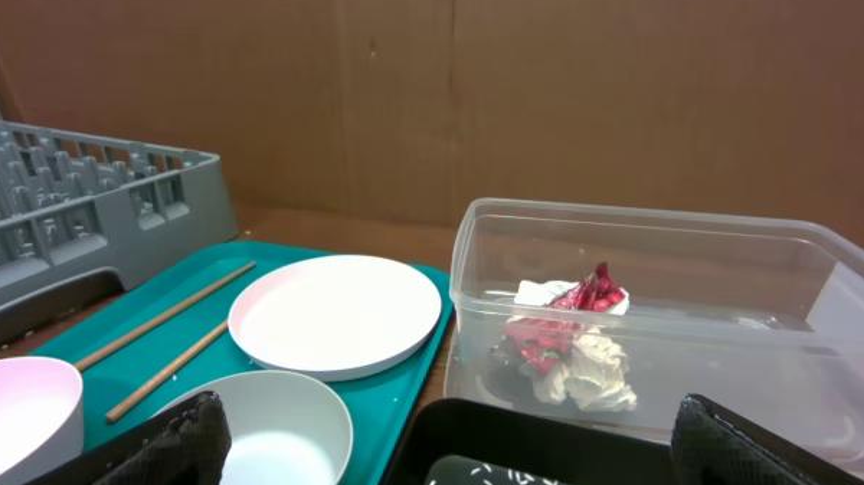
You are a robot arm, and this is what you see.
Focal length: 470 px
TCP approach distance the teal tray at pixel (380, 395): 7.9 in
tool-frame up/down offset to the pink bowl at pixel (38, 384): down by 5.2 in
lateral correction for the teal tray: left by 2.0 in
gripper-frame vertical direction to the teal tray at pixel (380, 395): down
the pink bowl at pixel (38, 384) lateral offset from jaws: left by 10.4 in
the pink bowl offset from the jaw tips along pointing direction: 6.3 in
